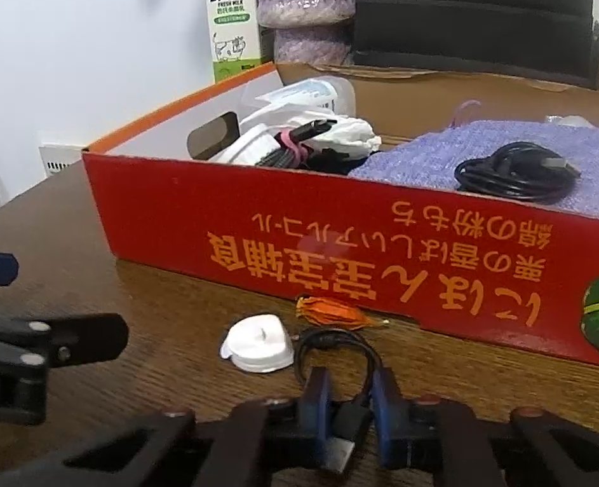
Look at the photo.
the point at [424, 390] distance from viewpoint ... 0.17 metres.
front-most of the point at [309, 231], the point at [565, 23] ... The point at [309, 231].
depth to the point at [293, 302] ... 0.23 metres.
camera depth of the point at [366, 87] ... 0.39 metres.
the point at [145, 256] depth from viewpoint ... 0.27 metres.
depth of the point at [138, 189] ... 0.23 metres.
